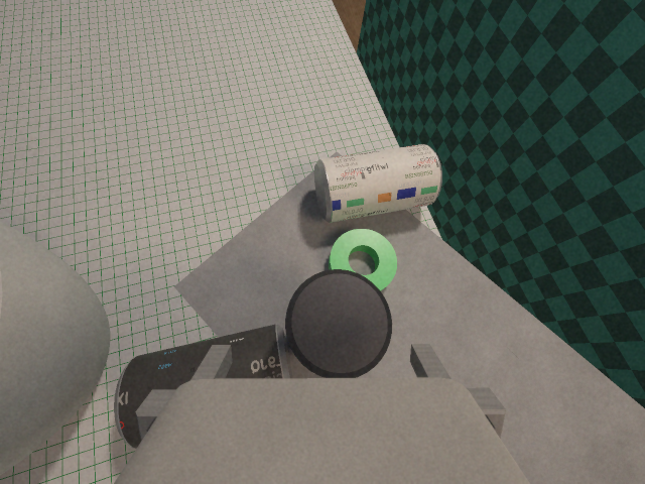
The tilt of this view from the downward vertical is 21°.
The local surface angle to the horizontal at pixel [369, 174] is 13°.
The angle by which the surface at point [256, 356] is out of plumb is 72°.
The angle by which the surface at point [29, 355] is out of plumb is 2°.
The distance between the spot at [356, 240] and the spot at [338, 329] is 5.7 inches.
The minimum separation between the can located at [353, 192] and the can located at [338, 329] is 3.0 inches.
